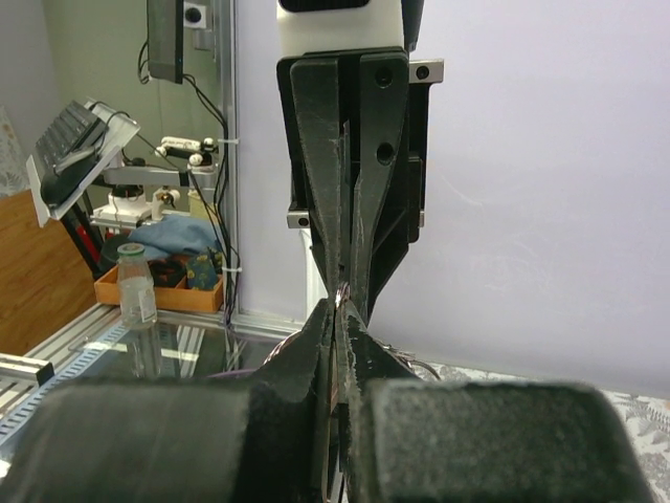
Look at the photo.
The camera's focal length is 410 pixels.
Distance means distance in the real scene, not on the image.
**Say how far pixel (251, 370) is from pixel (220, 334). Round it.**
13 cm

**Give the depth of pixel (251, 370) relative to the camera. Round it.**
75 cm

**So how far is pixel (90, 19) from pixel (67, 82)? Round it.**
38 cm

